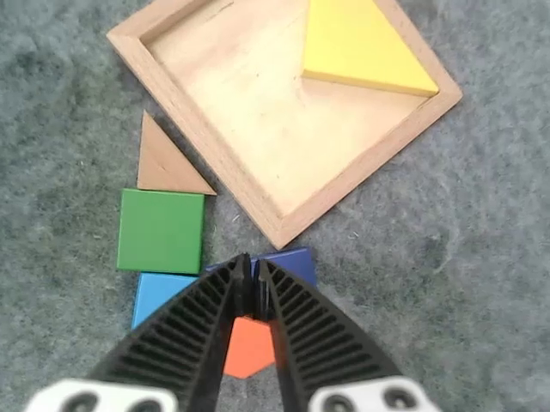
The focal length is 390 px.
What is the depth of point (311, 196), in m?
0.20
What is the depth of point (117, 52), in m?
0.19
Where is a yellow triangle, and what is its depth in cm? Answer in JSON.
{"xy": [361, 47], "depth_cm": 19.9}
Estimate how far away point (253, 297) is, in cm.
12.6
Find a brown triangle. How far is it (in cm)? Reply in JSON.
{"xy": [168, 164], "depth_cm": 18.3}
